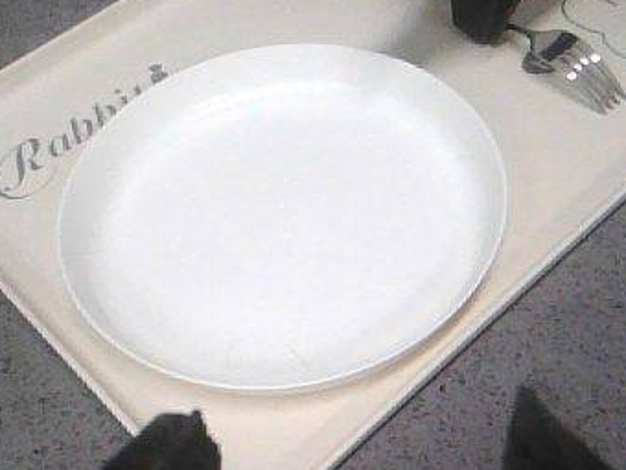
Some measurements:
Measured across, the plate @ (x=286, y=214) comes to 18.1 cm.
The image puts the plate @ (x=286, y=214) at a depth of 38.4 cm.
